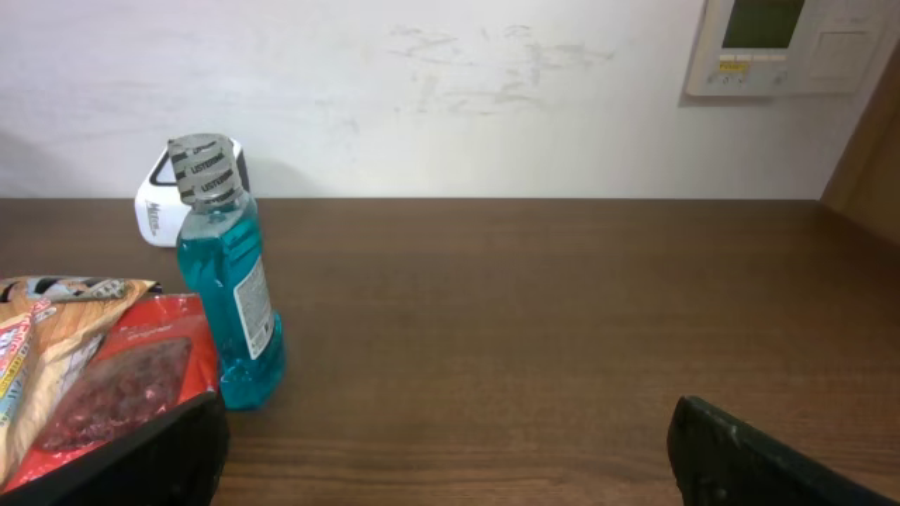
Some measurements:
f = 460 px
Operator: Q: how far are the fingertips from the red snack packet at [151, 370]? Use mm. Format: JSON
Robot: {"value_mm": 271}
